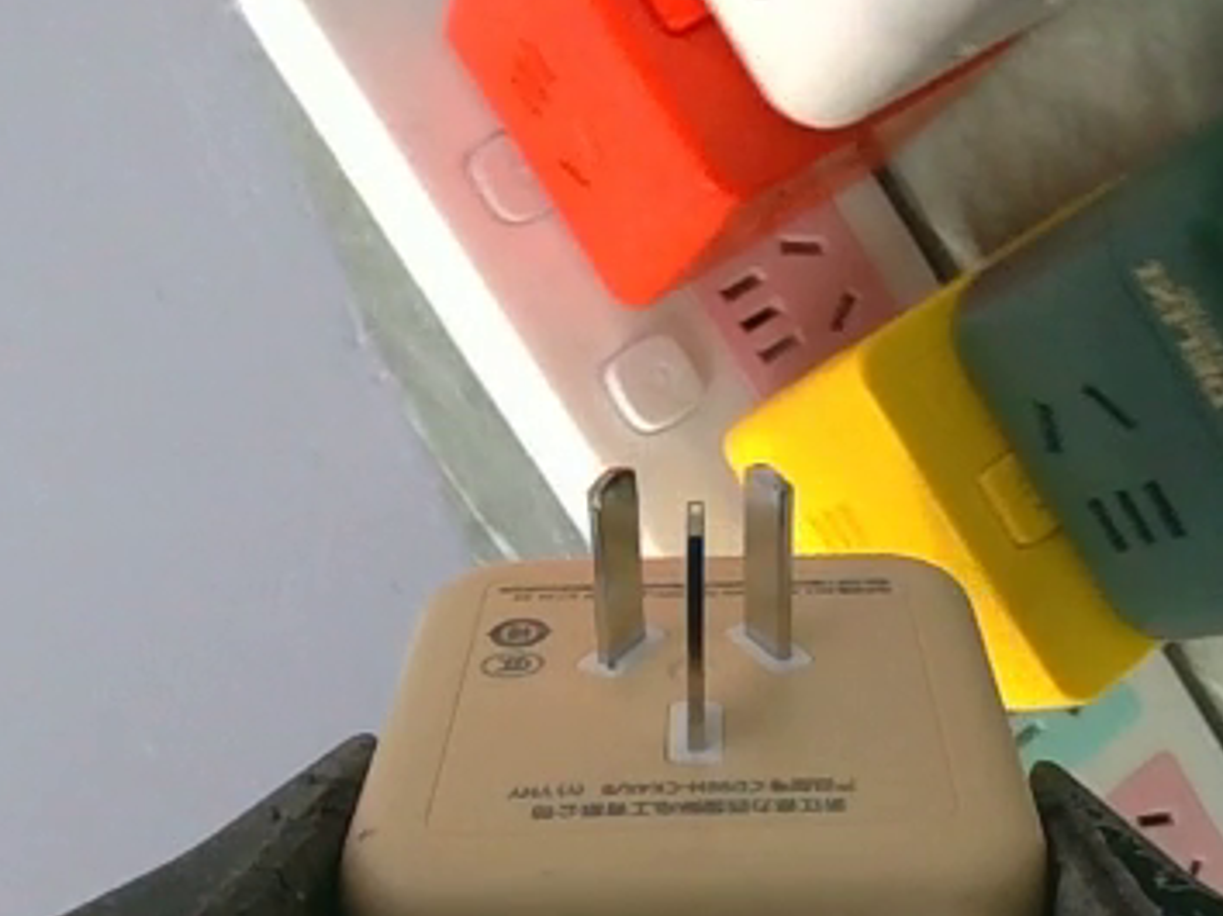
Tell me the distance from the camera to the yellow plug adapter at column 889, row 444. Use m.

0.204 m

